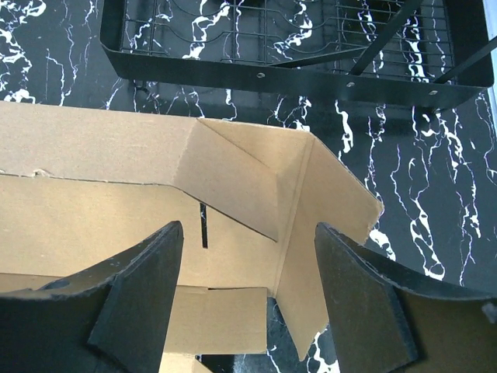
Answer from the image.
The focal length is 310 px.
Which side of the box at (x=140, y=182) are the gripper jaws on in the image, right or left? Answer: Right
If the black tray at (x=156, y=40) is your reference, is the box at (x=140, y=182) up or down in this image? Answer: Down
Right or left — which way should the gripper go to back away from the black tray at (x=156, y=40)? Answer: Right
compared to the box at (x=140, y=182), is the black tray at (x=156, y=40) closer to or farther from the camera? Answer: Farther
